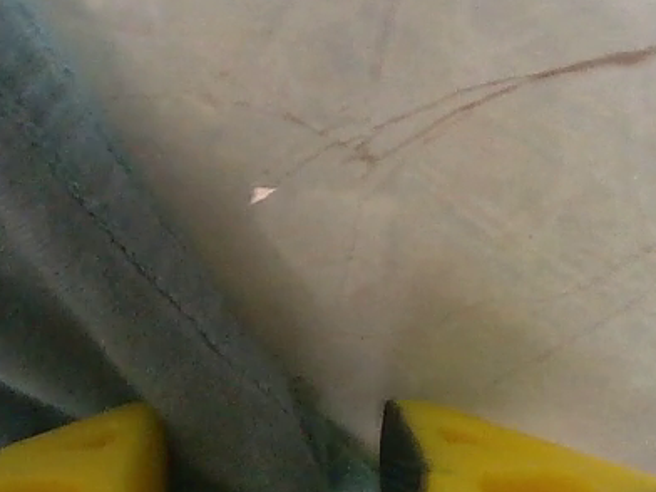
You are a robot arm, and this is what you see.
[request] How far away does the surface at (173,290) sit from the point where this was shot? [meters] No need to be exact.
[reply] 0.08
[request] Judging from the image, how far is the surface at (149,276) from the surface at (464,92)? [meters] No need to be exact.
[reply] 0.04
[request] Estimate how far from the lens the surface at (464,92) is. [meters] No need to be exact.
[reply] 0.07
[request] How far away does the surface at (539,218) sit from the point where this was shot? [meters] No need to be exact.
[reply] 0.08
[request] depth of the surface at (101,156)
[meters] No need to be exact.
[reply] 0.07
